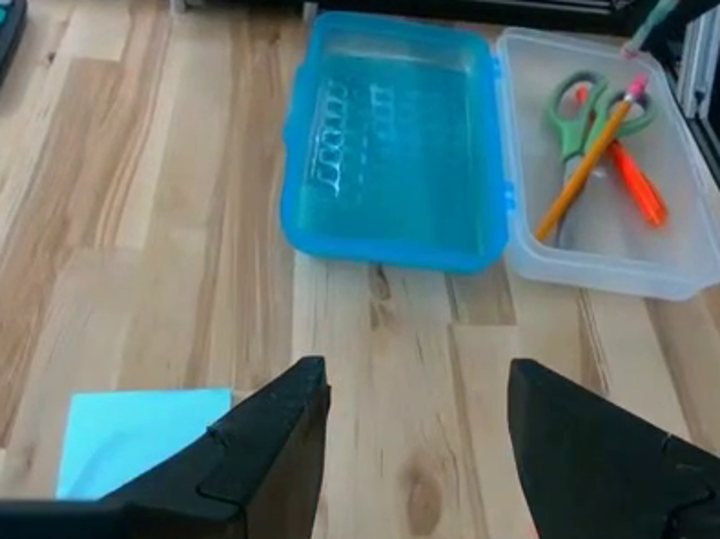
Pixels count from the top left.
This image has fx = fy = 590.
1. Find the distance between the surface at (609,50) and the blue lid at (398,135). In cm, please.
It comes to 19.4 cm.
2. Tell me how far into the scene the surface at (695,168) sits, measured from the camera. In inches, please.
It's about 15.9 in away.
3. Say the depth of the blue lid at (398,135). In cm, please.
Around 43.1 cm.
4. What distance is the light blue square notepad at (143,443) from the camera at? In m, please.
Its depth is about 0.282 m.
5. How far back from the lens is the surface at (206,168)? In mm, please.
Estimated at 398 mm.
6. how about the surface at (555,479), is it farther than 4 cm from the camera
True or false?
True.
